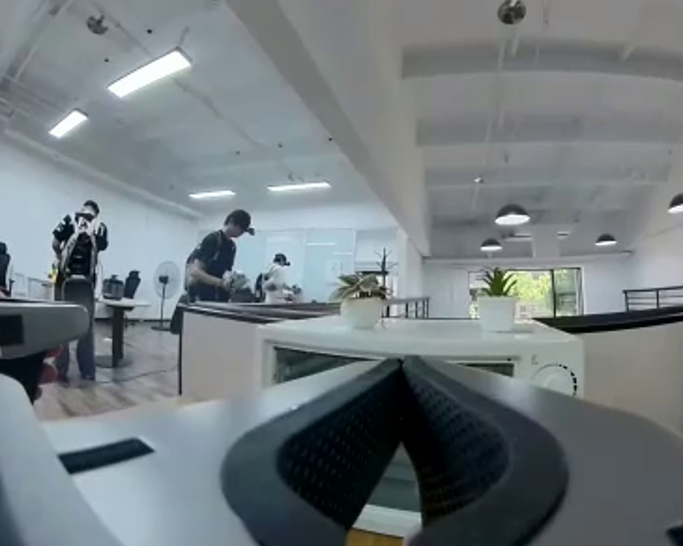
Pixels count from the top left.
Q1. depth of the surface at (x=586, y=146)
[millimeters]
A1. Around 3181 millimeters.

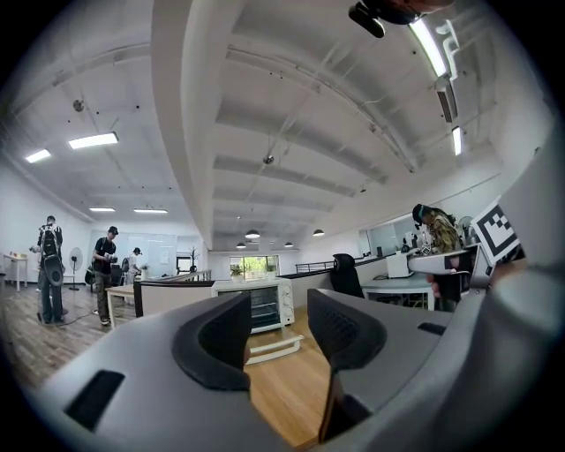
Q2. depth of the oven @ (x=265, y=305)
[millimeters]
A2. Around 769 millimeters.

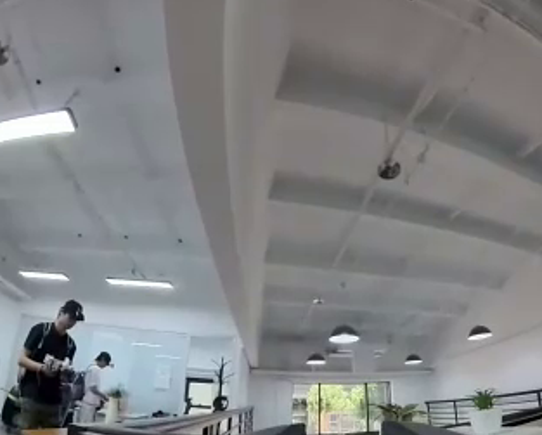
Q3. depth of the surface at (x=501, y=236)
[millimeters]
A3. Around 3444 millimeters.

